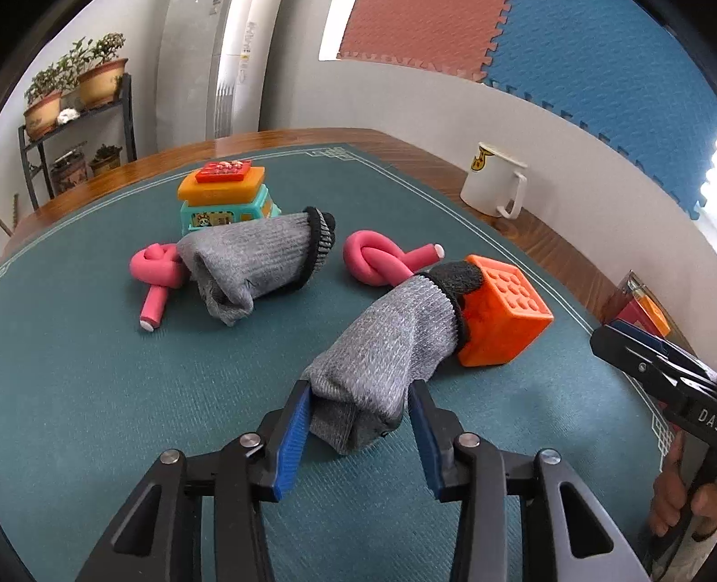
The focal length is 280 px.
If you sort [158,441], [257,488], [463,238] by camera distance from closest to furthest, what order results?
1. [257,488]
2. [158,441]
3. [463,238]

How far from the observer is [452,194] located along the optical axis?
41.8 centimetres

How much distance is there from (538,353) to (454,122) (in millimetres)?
576

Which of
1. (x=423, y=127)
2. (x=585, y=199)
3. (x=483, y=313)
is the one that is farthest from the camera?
(x=423, y=127)

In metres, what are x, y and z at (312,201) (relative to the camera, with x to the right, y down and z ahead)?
(-0.051, -0.102, 0.301)

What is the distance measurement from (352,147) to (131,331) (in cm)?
49.8

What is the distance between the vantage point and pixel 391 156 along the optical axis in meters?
0.516

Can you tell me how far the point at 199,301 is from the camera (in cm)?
17.2

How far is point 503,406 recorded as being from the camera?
6.08 inches

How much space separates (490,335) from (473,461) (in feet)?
0.334

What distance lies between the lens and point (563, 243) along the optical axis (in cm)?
41.4

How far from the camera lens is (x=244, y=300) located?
0.148 metres

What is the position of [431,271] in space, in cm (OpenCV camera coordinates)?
(3.9, -1.1, 14.7)

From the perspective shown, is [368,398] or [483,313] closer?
[368,398]

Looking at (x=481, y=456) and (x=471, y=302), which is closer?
(x=481, y=456)

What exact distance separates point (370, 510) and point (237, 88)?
4.333 ft

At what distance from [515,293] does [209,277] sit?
0.186 metres

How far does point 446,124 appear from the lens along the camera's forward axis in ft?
1.842

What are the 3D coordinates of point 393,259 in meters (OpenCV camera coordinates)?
(0.025, -0.023, 0.199)

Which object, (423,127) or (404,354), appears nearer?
(404,354)

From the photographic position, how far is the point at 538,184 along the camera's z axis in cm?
45.1

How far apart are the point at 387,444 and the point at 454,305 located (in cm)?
8.0

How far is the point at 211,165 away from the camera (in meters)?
0.183
